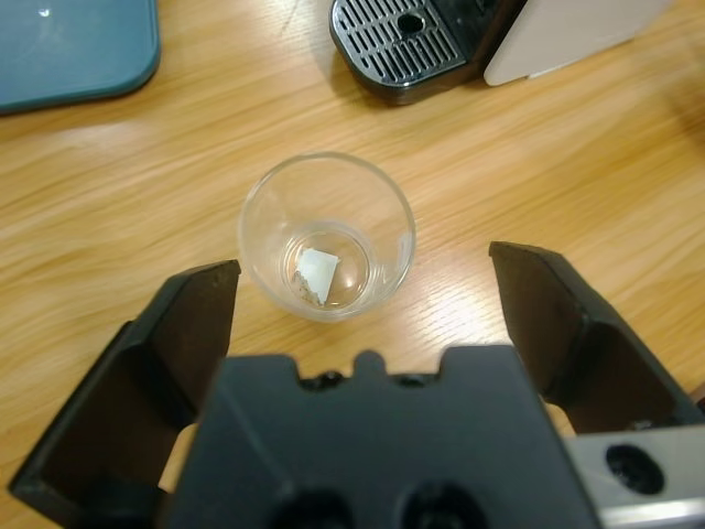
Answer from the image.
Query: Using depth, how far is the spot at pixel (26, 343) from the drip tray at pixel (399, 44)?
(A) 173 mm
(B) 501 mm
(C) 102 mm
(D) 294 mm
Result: D
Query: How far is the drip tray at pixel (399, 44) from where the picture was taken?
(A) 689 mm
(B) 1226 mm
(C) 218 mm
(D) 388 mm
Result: C
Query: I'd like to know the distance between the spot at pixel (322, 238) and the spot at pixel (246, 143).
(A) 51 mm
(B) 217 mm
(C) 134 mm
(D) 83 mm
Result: D
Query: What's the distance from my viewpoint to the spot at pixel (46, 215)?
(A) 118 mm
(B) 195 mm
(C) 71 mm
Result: B
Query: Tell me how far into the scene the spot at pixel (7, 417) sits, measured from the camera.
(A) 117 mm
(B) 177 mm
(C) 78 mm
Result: B
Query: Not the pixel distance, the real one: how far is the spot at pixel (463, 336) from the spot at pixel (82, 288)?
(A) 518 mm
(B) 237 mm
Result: B
